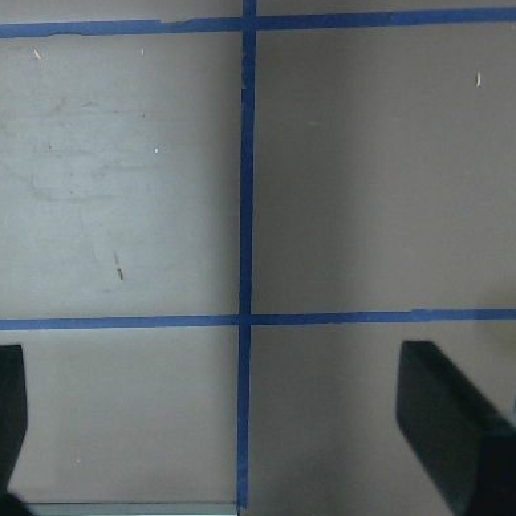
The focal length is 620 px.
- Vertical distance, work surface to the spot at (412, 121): 0.0 in
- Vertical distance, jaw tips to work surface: 12.8 in
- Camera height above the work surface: 18.3 in
